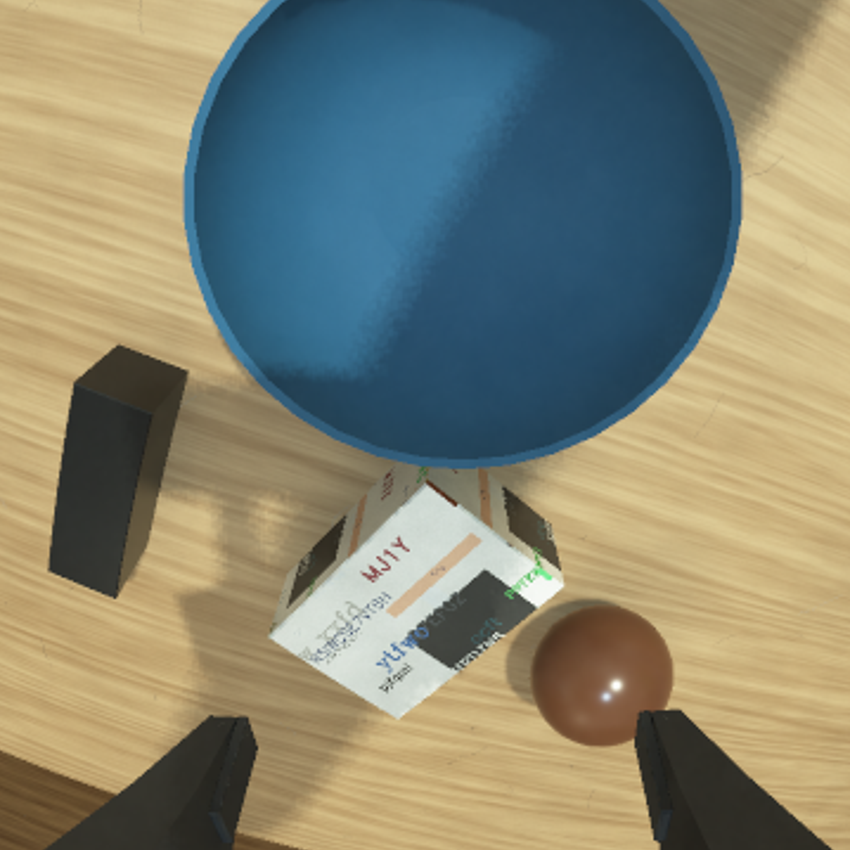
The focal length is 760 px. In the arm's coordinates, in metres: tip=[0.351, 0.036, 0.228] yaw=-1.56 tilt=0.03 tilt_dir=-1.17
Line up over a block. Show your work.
Block: at (112, 467)
Where the gripper would land: (446, 410)
Offset right in the image ~ -0.110 m
Offset up in the image ~ 0.002 m
Image right, in the arm's axes = (cos(yaw), sin(yaw)) = (cos(-1.56), sin(-1.56)) = (0.011, -1.000)
Image up, in the arm's axes = (-sin(yaw), cos(yaw)) = (1.000, 0.011)
Move = offset right * image right + offset up * image up = -0.110 * (0.011, -1.000) + 0.002 * (1.000, 0.011) = (0.001, 0.110) m
Target = tip + move = (0.351, 0.036) + (0.001, 0.110) = (0.352, 0.146) m
Distance to move = sqrt(0.001**2 + 0.110**2) = 0.110 m
Already lined up (within 0.02 m)? 0.110 >= 0.02, so no
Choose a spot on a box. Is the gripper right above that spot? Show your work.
Box: at (417, 583)
Where the gripper would land: (446, 410)
Offset right in the image ~ -0.012 m
Offset up in the image ~ -0.044 m
Image right, in the arm's axes = (cos(yaw), sin(yaw)) = (cos(-1.56), sin(-1.56)) = (0.011, -1.000)
Image up, in the arm's axes = (-sin(yaw), cos(yaw)) = (1.000, 0.011)
Move = offset right * image right + offset up * image up = -0.012 * (0.011, -1.000) + (-0.044) * (1.000, 0.011) = (-0.044, 0.012) m
Target = tip + move = (0.351, 0.036) + (-0.044, 0.012) = (0.307, 0.048) m
Distance to move = sqrt((-0.044)**2 + 0.012**2) = 0.046 m
Lined up (within 0.02 m)? 0.046 >= 0.02, so no
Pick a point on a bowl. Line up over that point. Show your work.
Bowl: at (462, 195)
Where the gripper would land: (446, 410)
Offset right in the image ~ 0.009 m
Offset up in the image ~ 0.076 m
Image right, in the arm's axes = (cos(yaw), sin(yaw)) = (cos(-1.56), sin(-1.56)) = (0.011, -1.000)
Image up, in the arm's axes = (-sin(yaw), cos(yaw)) = (1.000, 0.011)
Move = offset right * image right + offset up * image up = 0.009 * (0.011, -1.000) + 0.076 * (1.000, 0.011) = (0.076, -0.008) m
Target = tip + move = (0.351, 0.036) + (0.076, -0.008) = (0.427, 0.028) m
Distance to move = sqrt(0.076**2 + (-0.008)**2) = 0.076 m
Already lined up (within 0.02 m)? 0.076 >= 0.02, so no
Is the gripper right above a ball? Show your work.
Ball: at (600, 675)
Where the gripper would land: (446, 410)
Offset right in the image ~ 0.050 m
Offset up in the image ~ -0.084 m
Image right, in the arm's axes = (cos(yaw), sin(yaw)) = (cos(-1.56), sin(-1.56)) = (0.011, -1.000)
Image up, in the arm's axes = (-sin(yaw), cos(yaw)) = (1.000, 0.011)
Move = offset right * image right + offset up * image up = 0.050 * (0.011, -1.000) + (-0.084) * (1.000, 0.011) = (-0.083, -0.051) m
Target = tip + move = (0.351, 0.036) + (-0.083, -0.051) = (0.268, -0.015) m
Distance to move = sqrt((-0.083)**2 + (-0.051)**2) = 0.097 m
Lined up (within 0.02 m)? 0.097 >= 0.02, so no
